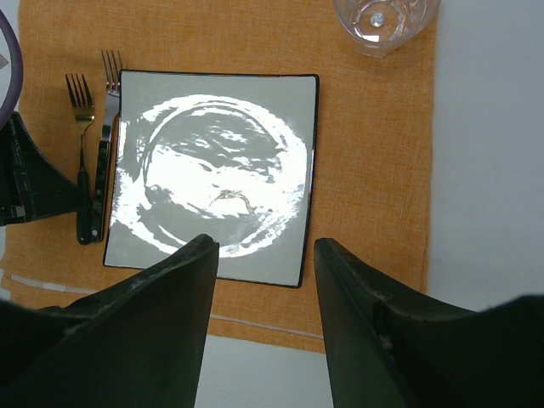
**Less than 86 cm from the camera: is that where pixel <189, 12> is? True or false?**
True.

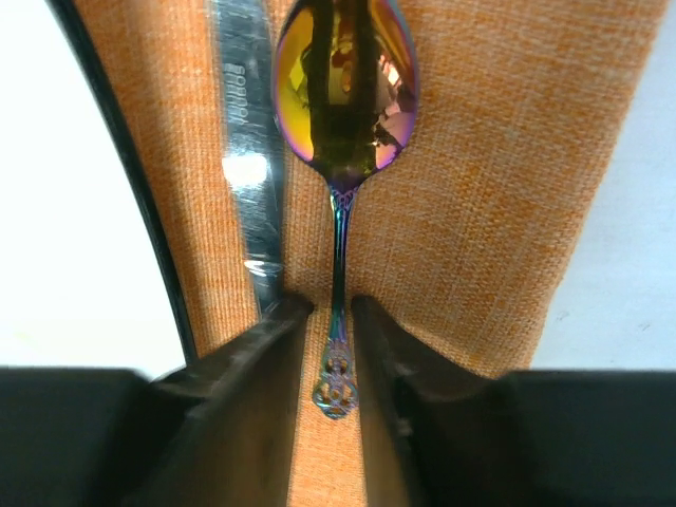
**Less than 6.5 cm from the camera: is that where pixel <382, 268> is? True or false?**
False.

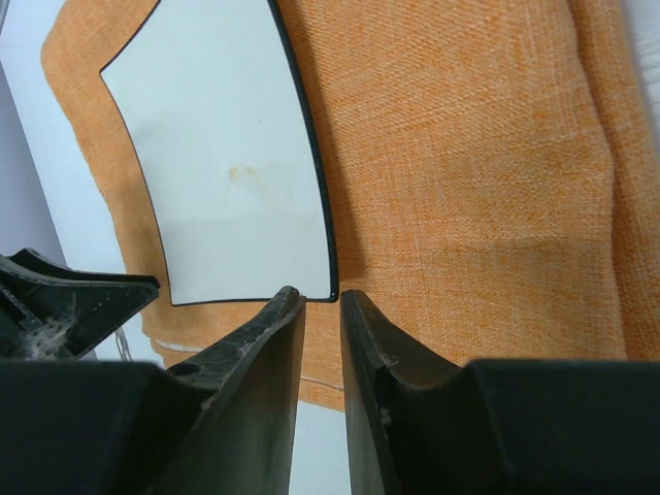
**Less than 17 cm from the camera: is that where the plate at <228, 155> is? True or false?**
False.

